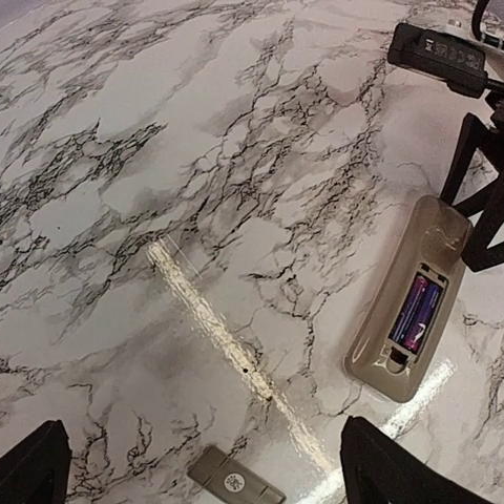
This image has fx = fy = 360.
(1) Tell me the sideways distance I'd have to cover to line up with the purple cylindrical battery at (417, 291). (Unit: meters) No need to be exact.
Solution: right 0.12m
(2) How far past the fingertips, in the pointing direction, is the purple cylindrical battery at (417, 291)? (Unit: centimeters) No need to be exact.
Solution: 9cm
